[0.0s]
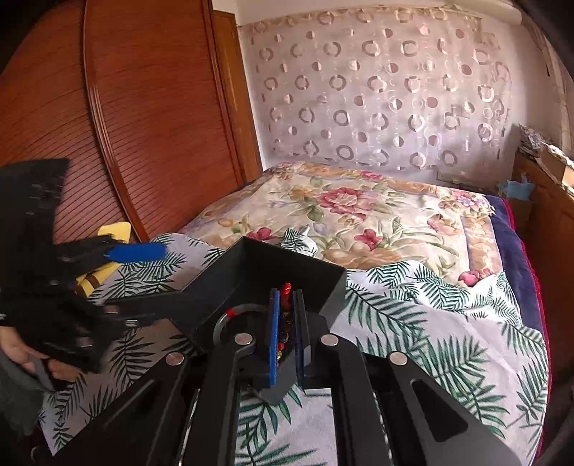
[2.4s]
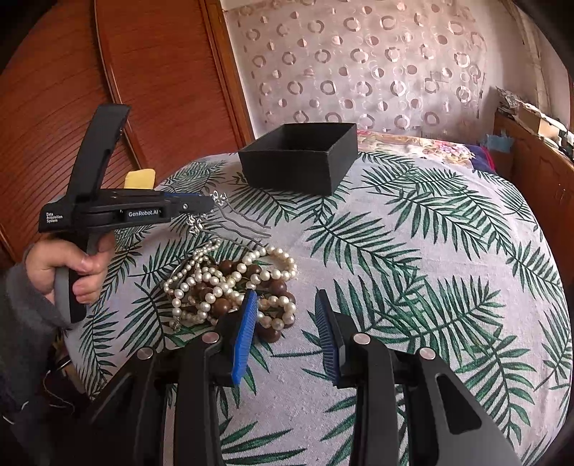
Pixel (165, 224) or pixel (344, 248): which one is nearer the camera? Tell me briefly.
Comparing pixel (165, 224) with pixel (344, 248), the nearer to the camera is pixel (344, 248).
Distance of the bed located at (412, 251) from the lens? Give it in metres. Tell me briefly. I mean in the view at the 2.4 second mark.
The distance from the camera to the bed located at (412, 251) is 0.169 meters.
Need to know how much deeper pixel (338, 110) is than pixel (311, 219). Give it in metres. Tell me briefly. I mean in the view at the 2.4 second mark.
Pixel (338, 110) sits deeper in the scene than pixel (311, 219), by 1.530 meters.
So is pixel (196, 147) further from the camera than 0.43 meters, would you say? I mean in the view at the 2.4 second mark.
Yes
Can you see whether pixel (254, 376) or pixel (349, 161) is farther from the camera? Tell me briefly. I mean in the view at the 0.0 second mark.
Between pixel (349, 161) and pixel (254, 376), the one that lies farther from the camera is pixel (349, 161).
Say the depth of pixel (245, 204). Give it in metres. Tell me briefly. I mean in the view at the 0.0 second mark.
The distance between the lens and pixel (245, 204) is 0.982 meters.
